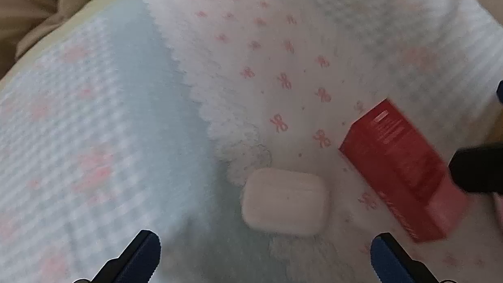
[request] Across, is the small white rounded case bigger than 15 cm?
[reply] no
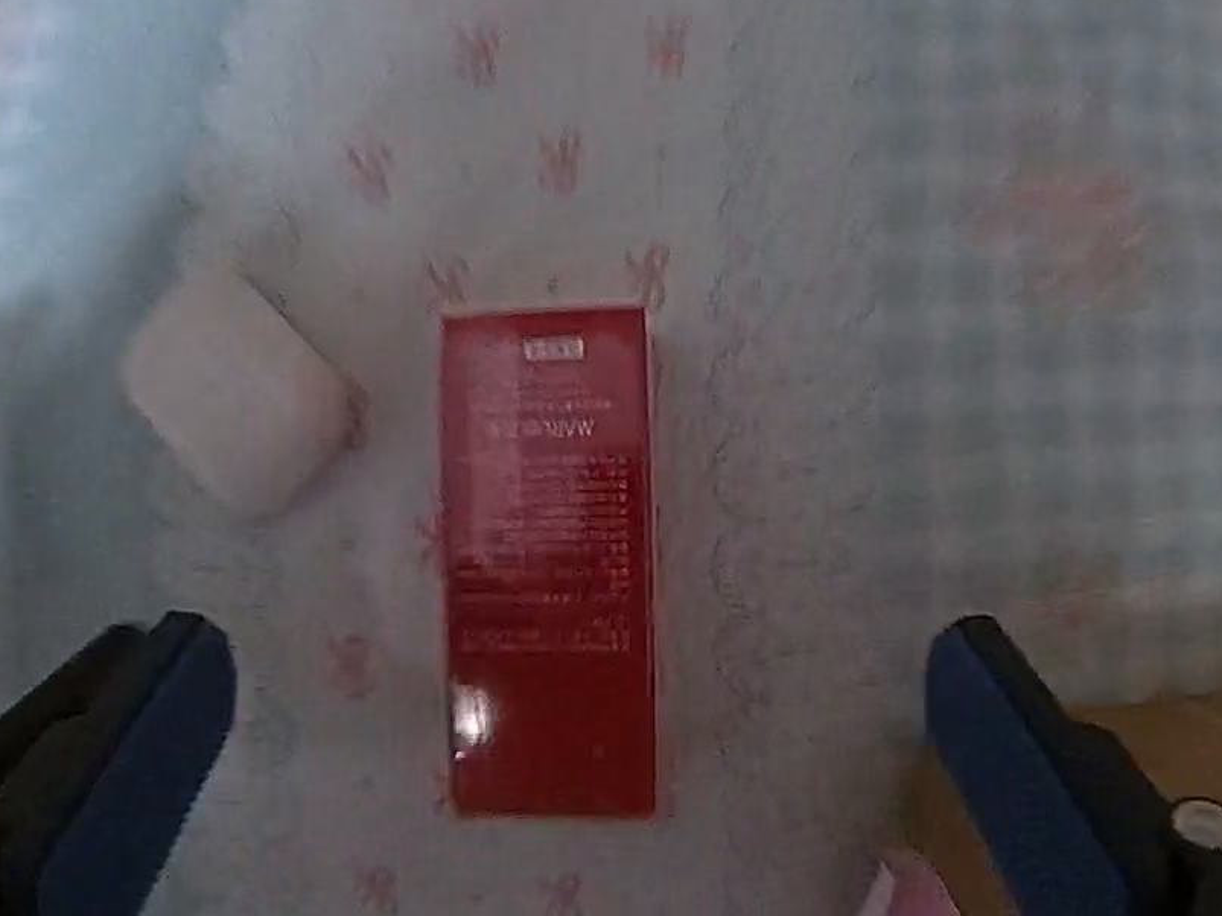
[request] Across, is the red box bigger than 8.1 cm?
[reply] no
